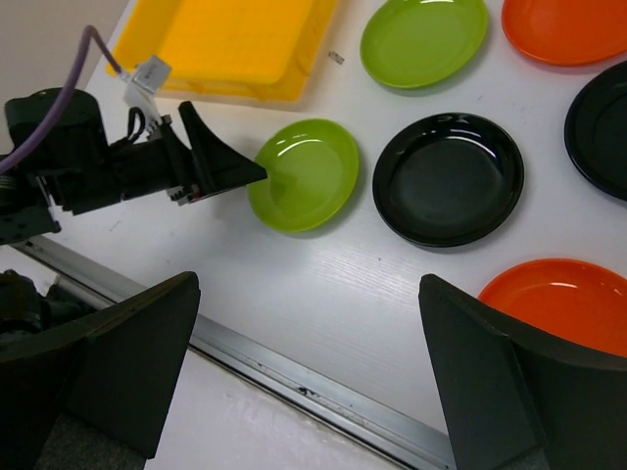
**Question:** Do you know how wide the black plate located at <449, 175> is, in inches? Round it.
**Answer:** 6in.

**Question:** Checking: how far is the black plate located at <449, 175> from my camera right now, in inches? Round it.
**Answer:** 16in.

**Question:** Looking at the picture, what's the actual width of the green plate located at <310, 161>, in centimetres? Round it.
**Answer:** 15cm.

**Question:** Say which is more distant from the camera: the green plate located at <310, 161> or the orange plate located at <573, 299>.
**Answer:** The green plate.

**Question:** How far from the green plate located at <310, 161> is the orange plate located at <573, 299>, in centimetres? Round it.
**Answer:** 32cm.

